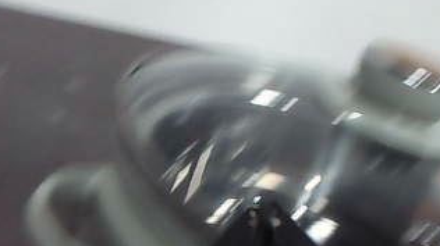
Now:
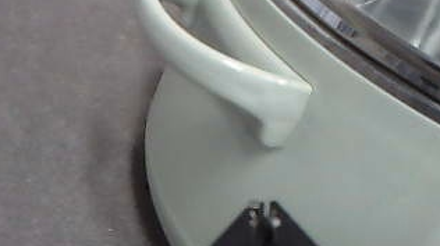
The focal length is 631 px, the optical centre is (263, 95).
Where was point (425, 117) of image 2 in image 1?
out of view
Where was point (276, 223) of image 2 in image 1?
on the gripper
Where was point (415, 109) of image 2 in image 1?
out of view
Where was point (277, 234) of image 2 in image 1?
on the gripper
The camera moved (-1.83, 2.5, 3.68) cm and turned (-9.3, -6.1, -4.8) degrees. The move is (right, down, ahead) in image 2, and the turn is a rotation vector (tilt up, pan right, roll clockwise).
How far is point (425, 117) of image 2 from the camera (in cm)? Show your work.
Same point in image 1: out of view, so can't triangulate
Depth ≈ 16.5 cm
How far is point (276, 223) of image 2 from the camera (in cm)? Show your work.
Same point in image 1: it moves with the camera, so can't triangulate
Depth ≈ 11.7 cm
